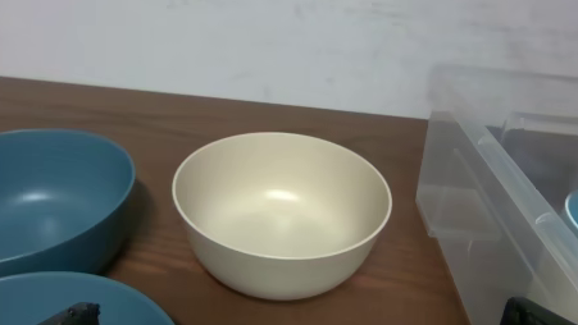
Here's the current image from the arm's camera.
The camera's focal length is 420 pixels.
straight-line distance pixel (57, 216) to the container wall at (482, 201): 343 millimetres.
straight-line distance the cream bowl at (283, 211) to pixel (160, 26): 348 millimetres.
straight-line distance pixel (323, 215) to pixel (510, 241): 182 millimetres.
